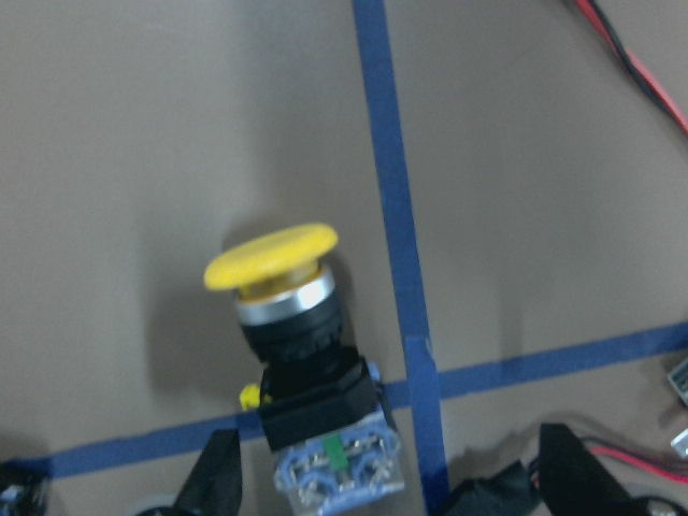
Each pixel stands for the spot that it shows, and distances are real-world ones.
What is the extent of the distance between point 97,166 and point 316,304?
8.5 centimetres

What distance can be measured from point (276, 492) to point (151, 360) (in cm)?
6.4

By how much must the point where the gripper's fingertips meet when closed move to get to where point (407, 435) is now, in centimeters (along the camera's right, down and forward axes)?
(1.0, 0.6, 2.0)

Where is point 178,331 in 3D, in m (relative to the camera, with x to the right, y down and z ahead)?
(-0.058, 0.025, 0.172)

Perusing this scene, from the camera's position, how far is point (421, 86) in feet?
0.545

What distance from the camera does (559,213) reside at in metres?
0.174

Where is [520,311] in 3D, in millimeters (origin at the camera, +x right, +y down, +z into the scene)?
(62, 18, 178)

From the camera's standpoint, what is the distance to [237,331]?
0.173m

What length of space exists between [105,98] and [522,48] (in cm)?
13.7

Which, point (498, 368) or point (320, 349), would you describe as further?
point (498, 368)

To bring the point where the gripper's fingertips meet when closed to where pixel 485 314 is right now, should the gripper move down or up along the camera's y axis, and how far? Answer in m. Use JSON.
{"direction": "up", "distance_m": 0.038}

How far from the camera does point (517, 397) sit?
0.182 m

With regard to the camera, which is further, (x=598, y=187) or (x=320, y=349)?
(x=598, y=187)

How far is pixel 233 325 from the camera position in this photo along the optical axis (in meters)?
0.173

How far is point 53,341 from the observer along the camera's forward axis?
17.0 cm

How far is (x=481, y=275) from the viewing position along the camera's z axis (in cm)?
17.5

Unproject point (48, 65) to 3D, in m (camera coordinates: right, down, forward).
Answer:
(-0.096, -0.063, 0.160)

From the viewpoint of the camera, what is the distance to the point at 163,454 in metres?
0.178

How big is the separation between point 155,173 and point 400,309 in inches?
3.74

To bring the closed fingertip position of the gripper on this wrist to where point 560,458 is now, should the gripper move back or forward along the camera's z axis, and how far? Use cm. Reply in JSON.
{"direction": "back", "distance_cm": 3.0}

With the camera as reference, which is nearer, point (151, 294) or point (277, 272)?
point (277, 272)

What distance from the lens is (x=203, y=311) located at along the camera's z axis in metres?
0.172

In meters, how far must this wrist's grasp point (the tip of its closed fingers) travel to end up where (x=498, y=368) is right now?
0.050

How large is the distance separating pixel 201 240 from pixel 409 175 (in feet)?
0.242

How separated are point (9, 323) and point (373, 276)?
124 millimetres
